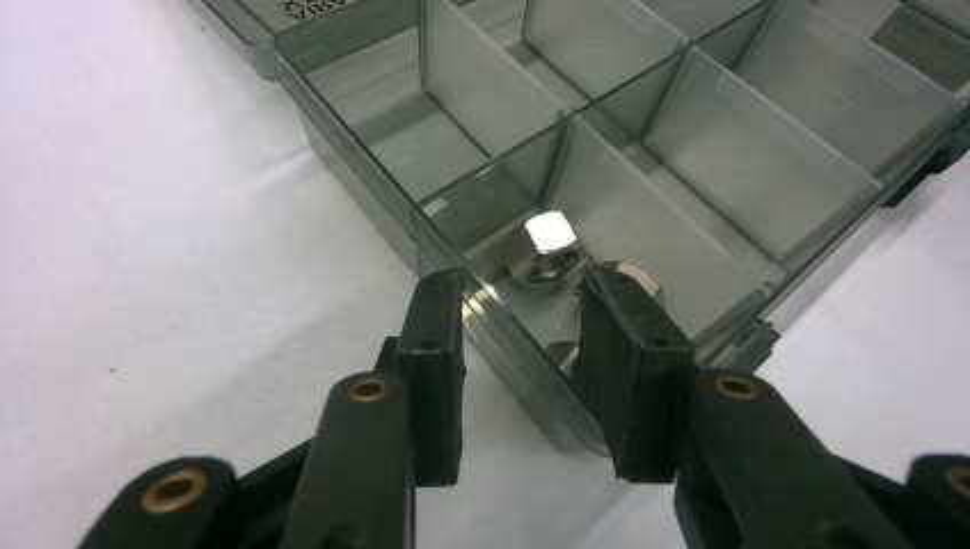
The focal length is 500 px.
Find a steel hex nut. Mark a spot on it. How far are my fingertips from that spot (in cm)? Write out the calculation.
Where the fingertips would meet: pixel (527, 307), depth ≈ 11.4 cm
Steel hex nut: pixel (541, 245), depth ≈ 12.0 cm
Ahead = object depth − fingertip depth = 12.0 − 11.4 = 0.6 cm
Right of the fingertips ≈ 0.4 cm
Down from the fingertips ≈ -1.4 cm
Total distance = √(ahead² + right² + down²) = √(0.6² + 0.4² + (-1.4)²) = 1.6 cm
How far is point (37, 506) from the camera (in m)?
0.11
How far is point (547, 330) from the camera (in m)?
0.14
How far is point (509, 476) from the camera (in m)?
0.12
